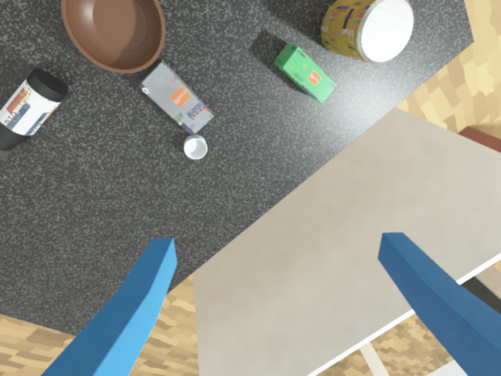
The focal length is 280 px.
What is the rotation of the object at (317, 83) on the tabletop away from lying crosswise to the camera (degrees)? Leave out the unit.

39

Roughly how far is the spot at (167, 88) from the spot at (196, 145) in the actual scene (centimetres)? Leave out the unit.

10.5

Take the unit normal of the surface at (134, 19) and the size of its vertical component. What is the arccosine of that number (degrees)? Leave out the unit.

0

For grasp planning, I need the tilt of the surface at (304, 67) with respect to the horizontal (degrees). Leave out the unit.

0

